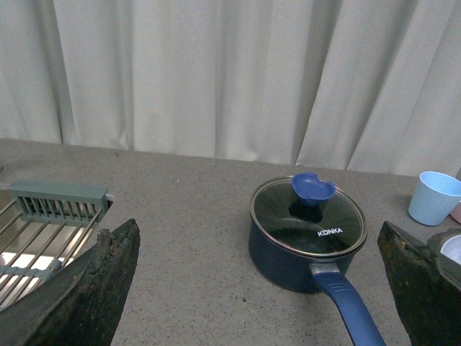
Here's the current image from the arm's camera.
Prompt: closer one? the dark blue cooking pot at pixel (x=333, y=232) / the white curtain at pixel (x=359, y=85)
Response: The dark blue cooking pot is nearer.

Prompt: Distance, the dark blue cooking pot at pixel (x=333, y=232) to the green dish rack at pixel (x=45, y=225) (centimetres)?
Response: Around 55.5 cm, point to point.

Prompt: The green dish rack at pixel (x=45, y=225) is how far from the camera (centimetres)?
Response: 58.4 cm or so.

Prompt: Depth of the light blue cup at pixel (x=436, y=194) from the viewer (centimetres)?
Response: Roughly 50.9 cm from the viewpoint.

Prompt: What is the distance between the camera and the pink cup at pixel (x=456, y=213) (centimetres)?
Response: I'd say 55.1 cm.

